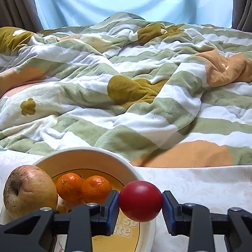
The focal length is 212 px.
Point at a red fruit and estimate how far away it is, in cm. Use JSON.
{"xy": [141, 201], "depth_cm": 12.8}
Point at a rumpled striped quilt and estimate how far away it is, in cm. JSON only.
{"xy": [136, 91], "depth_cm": 60.2}
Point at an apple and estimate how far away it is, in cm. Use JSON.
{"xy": [30, 191], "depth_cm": 20.2}
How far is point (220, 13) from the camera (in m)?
1.053
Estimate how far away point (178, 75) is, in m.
0.597
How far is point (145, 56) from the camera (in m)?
0.801
